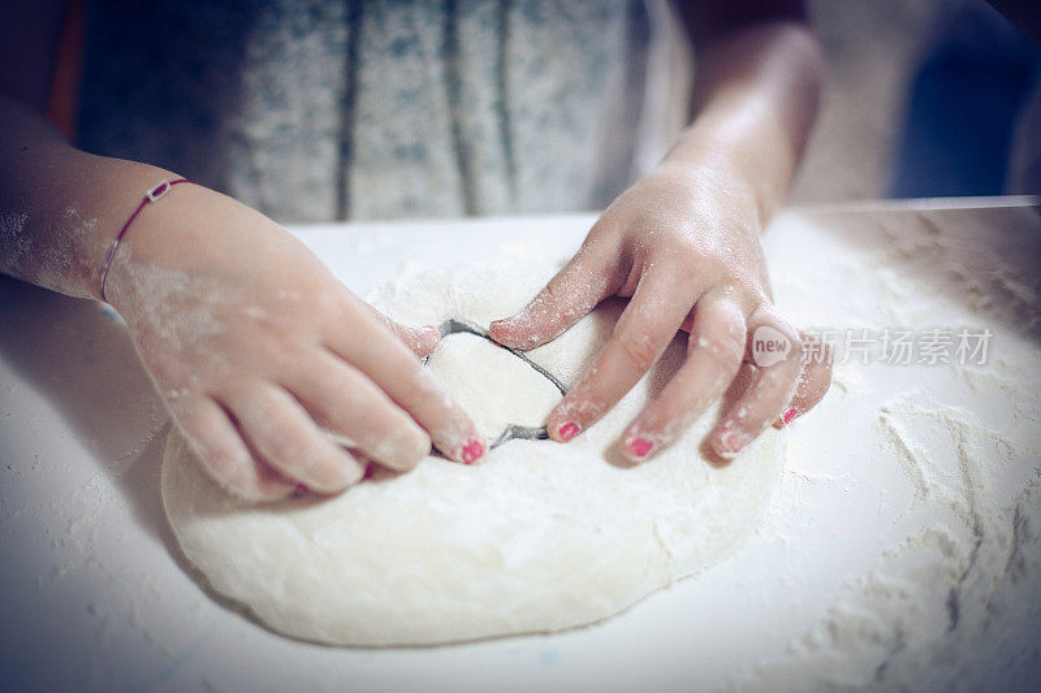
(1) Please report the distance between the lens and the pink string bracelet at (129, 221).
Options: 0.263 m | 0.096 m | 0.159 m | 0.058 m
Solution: 0.263 m
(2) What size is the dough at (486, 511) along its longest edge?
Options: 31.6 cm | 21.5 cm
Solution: 21.5 cm
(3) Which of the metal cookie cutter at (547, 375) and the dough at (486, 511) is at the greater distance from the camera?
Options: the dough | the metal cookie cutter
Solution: the metal cookie cutter
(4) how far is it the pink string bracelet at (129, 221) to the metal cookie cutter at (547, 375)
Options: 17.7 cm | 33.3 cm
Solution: 17.7 cm
